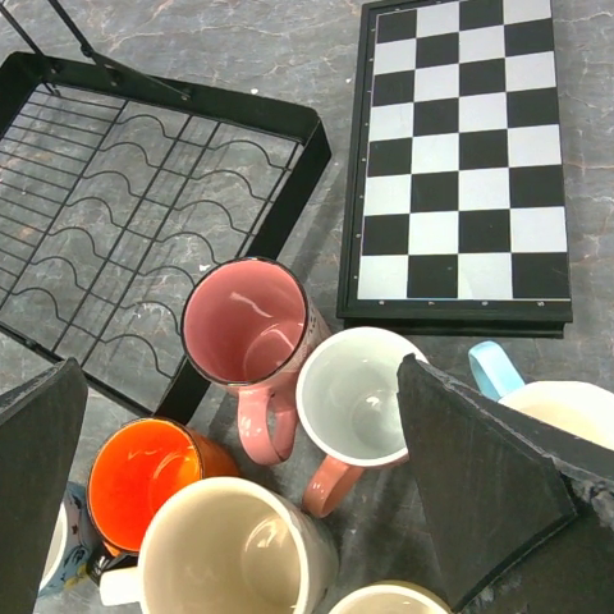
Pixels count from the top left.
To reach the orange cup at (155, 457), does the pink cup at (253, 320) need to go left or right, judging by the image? left
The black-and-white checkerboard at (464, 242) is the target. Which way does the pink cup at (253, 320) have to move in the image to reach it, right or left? right
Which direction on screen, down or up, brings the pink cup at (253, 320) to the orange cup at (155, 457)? down
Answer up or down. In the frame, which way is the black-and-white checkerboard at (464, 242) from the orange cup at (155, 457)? up
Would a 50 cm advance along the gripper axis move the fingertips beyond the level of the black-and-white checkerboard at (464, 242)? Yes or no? Yes.
